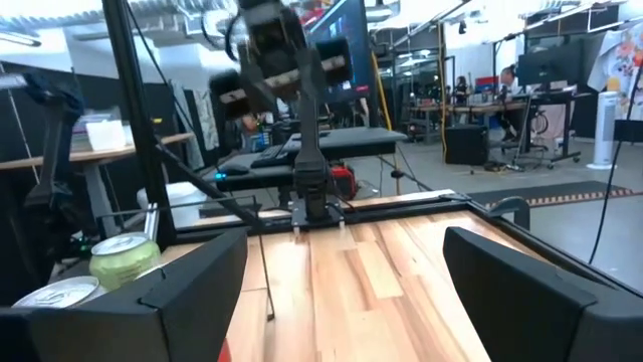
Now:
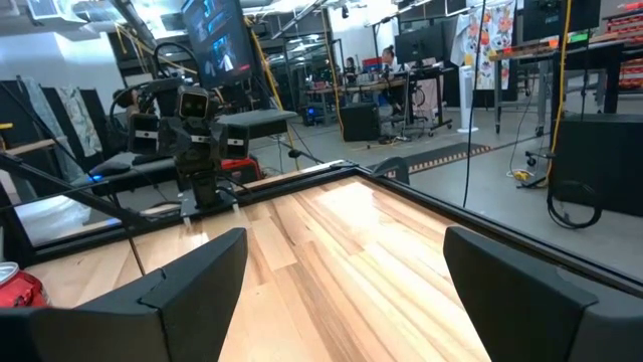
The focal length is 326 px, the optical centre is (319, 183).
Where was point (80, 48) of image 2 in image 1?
[215, 57]
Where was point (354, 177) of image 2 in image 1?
[464, 212]
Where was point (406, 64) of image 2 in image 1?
[529, 87]
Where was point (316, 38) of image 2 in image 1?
[427, 54]
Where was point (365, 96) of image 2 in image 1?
[474, 117]
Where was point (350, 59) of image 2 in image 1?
[461, 78]
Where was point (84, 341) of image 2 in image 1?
on the gripper
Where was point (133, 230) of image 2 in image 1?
[250, 231]
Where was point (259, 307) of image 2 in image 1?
[366, 333]
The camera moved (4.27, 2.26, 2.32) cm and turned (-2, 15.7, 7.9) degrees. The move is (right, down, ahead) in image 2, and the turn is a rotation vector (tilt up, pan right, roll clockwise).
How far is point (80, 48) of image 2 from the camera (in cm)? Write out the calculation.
In image 1: (215, 57)
Lens distortion: small
Without the rotation = (215, 57) rotated by (2, -15.7, -7.9) degrees = (80, 48)
Disparity in x = 80 - 80 = 0 px, too small to triangulate
Depth ≈ 470.5 cm
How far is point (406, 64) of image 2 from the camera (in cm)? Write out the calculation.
In image 1: (529, 87)
Lens distortion: small
Without the rotation = (529, 87) rotated by (2, -15.7, -7.9) degrees = (407, 67)
Disparity in y = 67 - 64 = 3 px, too small to triangulate
Depth ≈ 516.5 cm
